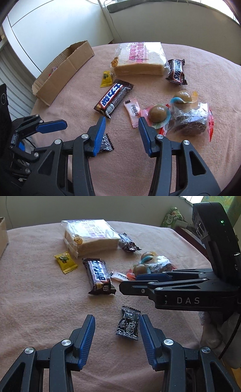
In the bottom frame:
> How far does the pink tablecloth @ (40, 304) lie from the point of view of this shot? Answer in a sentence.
In camera coordinates, the pink tablecloth @ (40, 304) has a depth of 14.6 cm.
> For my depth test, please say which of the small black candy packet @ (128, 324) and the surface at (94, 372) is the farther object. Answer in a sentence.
Of the small black candy packet @ (128, 324) and the surface at (94, 372), the camera is farther from the small black candy packet @ (128, 324).
